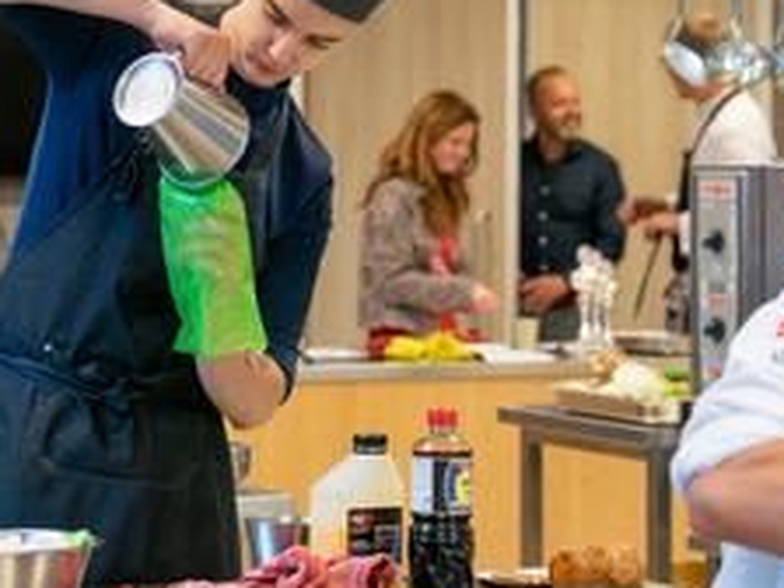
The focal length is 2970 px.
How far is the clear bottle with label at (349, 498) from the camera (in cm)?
408.6
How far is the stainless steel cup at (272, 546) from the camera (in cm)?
415.6
